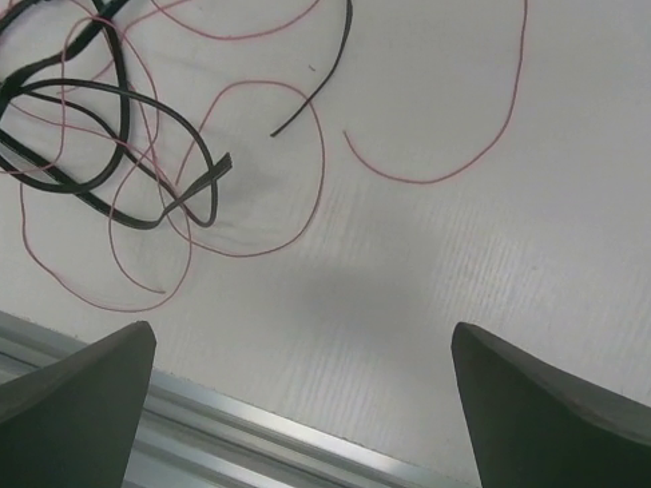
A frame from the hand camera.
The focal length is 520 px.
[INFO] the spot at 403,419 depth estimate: 31.5 centimeters
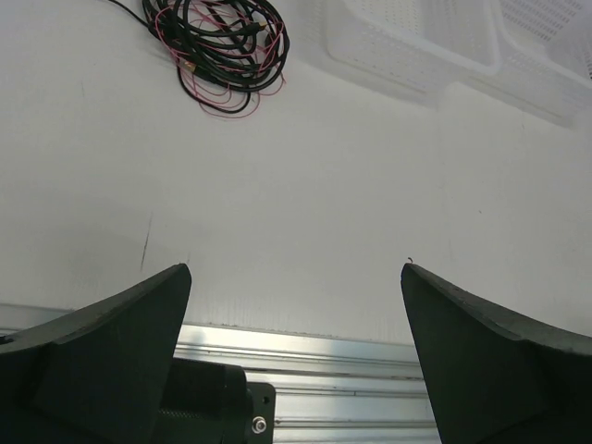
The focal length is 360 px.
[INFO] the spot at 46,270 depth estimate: 30.8 centimeters
